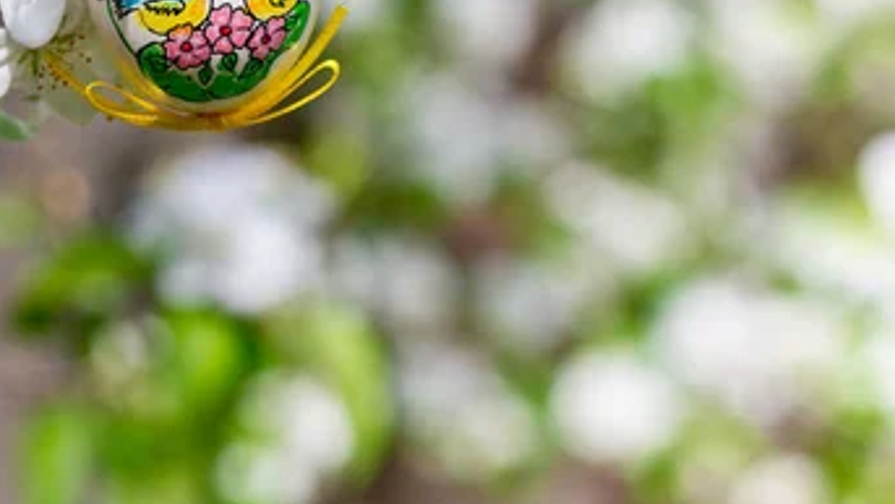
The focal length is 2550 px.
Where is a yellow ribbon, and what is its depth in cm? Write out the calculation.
Pixel: (233, 118)
Opposite edges: (95, 108), (337, 77)
Size in pixels = √((337 − 95)² + (108 − 77)²) = 244 px
True size ≈ 4.6 cm
Depth = focal length × true size ÷ size in pixels = 2550 × 4.6 ÷ 244 = 48.1 cm
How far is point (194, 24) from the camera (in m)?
0.459
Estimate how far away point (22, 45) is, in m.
0.474
